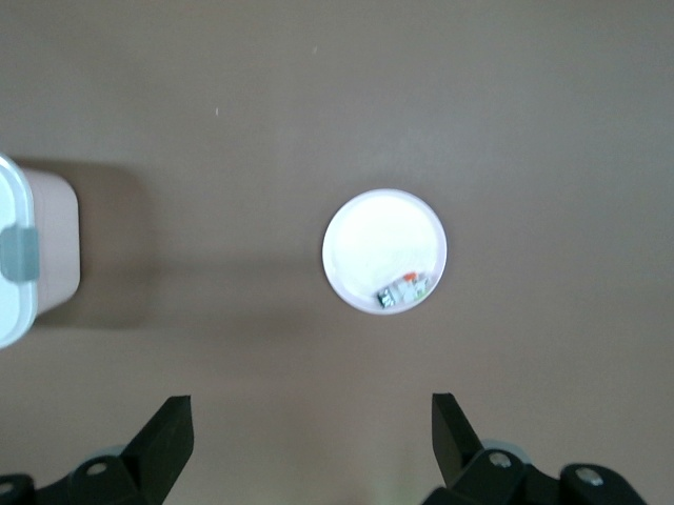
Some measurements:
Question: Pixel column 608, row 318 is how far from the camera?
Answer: 64.0 centimeters

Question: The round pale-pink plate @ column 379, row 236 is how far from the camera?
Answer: 62.0 centimeters

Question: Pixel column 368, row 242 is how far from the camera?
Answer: 62.2 centimeters

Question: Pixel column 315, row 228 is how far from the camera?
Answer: 62.3 centimeters

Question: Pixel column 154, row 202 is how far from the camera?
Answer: 61.7 centimeters

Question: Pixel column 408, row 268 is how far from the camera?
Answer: 62.6 centimeters

